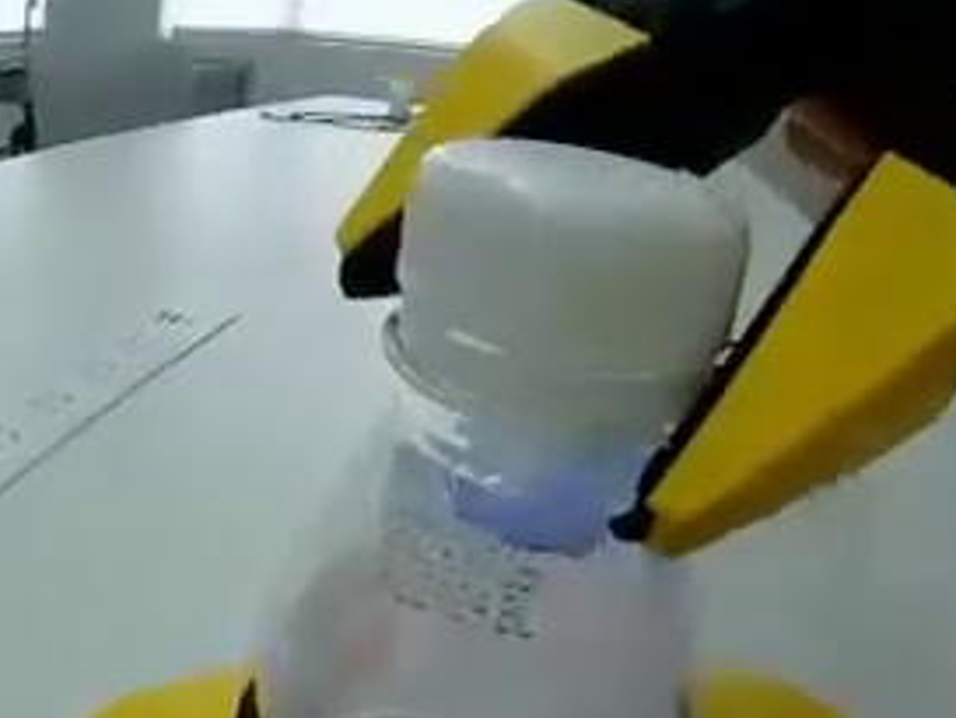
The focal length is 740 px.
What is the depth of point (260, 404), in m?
0.374
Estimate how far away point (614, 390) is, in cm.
6.3
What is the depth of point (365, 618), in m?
0.072
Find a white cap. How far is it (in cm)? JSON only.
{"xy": [569, 253], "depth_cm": 5.8}
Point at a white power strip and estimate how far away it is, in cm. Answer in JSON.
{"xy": [29, 436], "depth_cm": 31.0}
